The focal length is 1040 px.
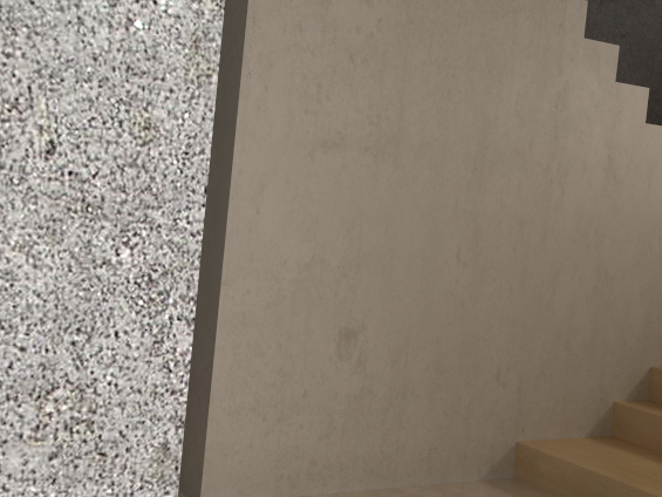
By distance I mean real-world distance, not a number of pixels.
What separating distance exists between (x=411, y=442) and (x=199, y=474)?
3.46 feet

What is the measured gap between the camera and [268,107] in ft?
13.7

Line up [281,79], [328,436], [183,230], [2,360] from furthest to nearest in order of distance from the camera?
[328,436], [281,79], [183,230], [2,360]

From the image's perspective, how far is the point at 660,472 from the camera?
4.83 metres

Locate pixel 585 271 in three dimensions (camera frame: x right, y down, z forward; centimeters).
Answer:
(127, 11, 525)

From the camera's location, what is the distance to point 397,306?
15.2 ft

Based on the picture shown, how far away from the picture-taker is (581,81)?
5102 mm

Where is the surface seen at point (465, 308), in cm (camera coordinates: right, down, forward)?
(62, 28, 485)

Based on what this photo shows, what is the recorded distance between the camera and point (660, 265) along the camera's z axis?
5.56 metres

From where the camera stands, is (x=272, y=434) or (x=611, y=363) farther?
(x=611, y=363)

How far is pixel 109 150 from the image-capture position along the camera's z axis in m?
0.48

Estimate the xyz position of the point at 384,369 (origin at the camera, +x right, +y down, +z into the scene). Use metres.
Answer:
(0.24, 0.54, 4.64)

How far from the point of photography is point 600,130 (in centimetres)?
521

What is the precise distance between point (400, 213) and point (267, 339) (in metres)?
0.83

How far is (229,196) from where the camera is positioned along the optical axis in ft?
13.5

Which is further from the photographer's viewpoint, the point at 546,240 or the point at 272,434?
the point at 546,240

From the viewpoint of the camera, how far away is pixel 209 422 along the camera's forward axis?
13.7 ft

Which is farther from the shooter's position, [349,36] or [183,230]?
[349,36]

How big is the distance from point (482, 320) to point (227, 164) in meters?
1.52

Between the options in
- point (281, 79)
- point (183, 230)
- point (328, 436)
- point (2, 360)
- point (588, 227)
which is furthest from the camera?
point (588, 227)

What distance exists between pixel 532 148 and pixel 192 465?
7.10 ft

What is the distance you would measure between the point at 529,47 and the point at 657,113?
2.05 m

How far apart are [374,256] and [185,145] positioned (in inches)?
159
